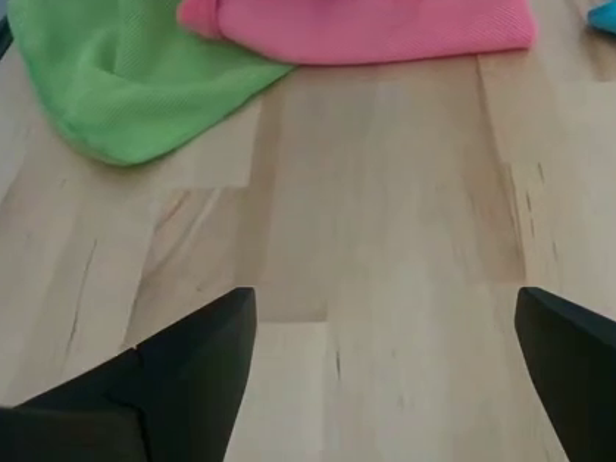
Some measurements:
For a student exercise: find the displacement, in the gripper frame, from the fingertips to the green towel at 138,83.
Options: 0.14 meters right, 0.03 meters down, 0.21 meters forward | 0.14 meters left, 0.03 meters up, 0.21 meters forward | 0.14 meters right, 0.03 meters up, 0.21 meters forward | 0.14 meters left, 0.03 meters down, 0.21 meters forward
0.14 meters left, 0.03 meters up, 0.21 meters forward
Fingertips: closer than 0.42 meters to the pink towel at 390,8?
Options: No | Yes
Yes
